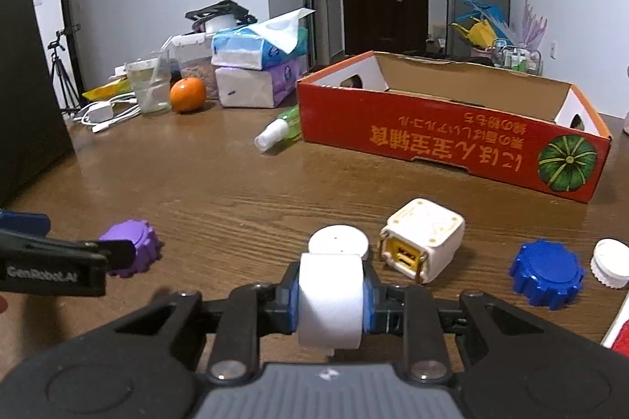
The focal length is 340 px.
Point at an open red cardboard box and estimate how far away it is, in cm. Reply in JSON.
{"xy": [448, 133], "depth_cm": 30.5}
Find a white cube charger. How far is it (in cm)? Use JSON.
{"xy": [422, 245], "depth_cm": 19.2}
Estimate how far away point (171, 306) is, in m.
0.08
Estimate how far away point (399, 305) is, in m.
0.10
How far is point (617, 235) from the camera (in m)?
0.22
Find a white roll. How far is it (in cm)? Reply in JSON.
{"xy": [329, 301], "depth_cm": 11.0}
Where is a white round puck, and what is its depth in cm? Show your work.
Pixel: (339, 241)
Edge pixels: (310, 237), (369, 243)
Size in the image = √((369 − 310)² + (243 − 237)²) = 59 px
Physical size ≈ 4.1 cm
Depth = focal length × physical size / size in the image = 340 × 4.1 / 59 = 23.6 cm
